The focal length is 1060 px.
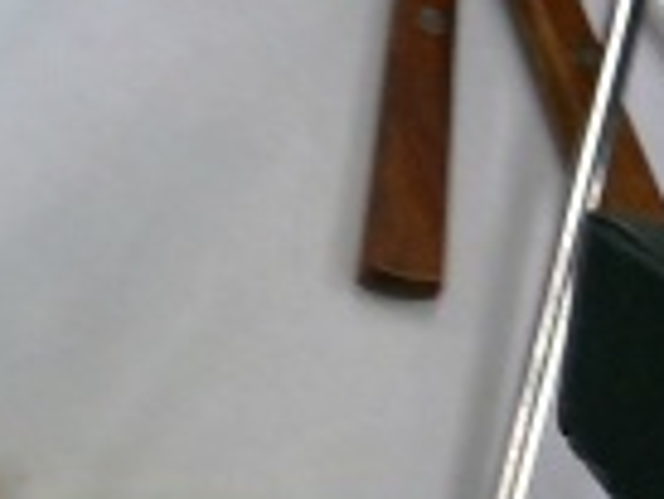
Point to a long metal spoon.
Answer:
(559, 297)

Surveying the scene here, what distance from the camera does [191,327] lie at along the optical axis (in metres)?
0.20

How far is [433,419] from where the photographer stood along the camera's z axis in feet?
0.69

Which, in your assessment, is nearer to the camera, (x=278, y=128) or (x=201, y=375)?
(x=201, y=375)

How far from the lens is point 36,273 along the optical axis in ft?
0.65

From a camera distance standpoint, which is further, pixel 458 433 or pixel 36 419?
pixel 458 433

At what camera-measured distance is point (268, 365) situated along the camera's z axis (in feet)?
0.67

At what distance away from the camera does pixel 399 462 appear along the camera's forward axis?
0.670 feet

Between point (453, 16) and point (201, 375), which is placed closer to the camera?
point (201, 375)

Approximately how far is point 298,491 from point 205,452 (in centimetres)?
1.8

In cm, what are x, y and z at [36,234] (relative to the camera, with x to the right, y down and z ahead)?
(-5.8, -0.3, 19.9)

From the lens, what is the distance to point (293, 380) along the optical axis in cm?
20.4

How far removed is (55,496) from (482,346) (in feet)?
0.29

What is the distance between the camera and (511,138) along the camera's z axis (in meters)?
0.24

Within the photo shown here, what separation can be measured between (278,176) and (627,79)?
7.6 centimetres

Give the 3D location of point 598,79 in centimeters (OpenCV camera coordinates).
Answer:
(5.4, -3.6, 23.2)

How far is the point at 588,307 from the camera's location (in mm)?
98

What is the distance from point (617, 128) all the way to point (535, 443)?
0.224ft
